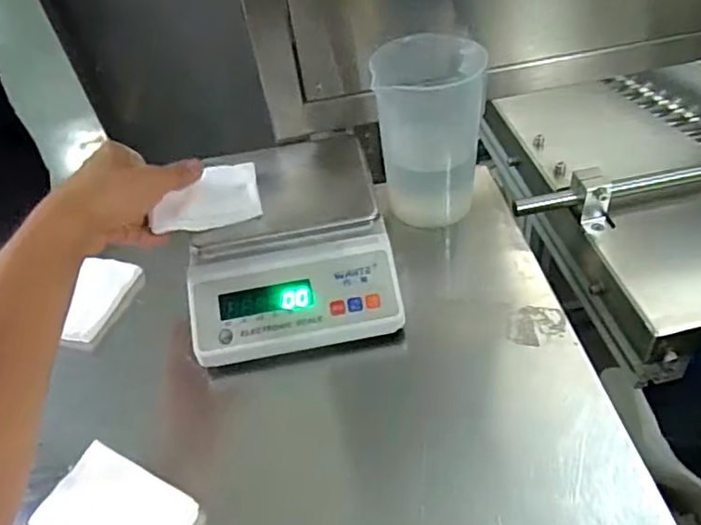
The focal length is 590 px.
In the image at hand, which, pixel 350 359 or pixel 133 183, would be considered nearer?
pixel 133 183

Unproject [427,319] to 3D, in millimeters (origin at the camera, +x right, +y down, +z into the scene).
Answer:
(92, 68, 698)

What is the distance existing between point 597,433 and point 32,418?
404 mm

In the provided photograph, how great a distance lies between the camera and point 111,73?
5.700 ft

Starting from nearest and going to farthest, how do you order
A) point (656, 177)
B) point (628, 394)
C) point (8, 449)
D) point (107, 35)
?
point (8, 449)
point (656, 177)
point (628, 394)
point (107, 35)

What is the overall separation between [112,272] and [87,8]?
125.7cm

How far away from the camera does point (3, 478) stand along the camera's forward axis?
1.163ft

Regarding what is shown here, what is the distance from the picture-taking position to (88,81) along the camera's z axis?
175.2 centimetres

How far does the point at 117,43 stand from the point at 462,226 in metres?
1.381

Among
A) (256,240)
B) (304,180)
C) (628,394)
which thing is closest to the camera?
(256,240)

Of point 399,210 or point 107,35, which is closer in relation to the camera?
point 399,210

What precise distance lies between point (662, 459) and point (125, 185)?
29.21 inches

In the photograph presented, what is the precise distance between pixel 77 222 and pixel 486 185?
428 mm

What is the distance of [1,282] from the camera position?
0.371 meters

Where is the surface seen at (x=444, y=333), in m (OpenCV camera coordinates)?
(0.111, 0.084, 0.692)

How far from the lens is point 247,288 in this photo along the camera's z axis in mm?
546

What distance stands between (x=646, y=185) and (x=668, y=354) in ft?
0.847

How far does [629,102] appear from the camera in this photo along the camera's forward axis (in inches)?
32.12

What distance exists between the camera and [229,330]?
1.740 feet

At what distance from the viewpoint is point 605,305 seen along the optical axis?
618 mm

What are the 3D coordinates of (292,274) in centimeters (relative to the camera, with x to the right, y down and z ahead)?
(-5.3, 1.1, 54.8)

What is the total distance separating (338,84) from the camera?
2.263 feet

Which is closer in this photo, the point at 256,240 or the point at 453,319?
the point at 256,240
